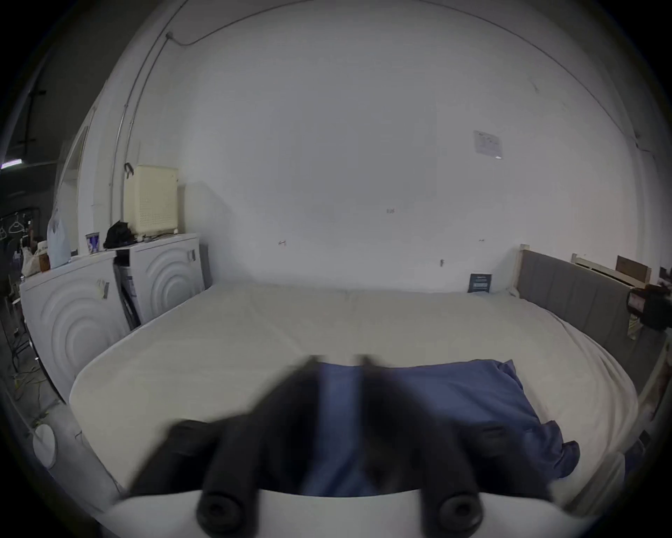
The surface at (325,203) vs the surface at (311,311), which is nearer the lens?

The surface at (311,311).

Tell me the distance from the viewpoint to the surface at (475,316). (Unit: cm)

Approximately 76.3 cm.

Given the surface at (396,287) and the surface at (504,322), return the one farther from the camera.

The surface at (396,287).

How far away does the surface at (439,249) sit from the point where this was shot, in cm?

Approximately 108.5 cm.

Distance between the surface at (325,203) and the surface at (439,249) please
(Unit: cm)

Approximately 72.6 cm.

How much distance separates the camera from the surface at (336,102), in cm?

Approximately 94.3 cm.

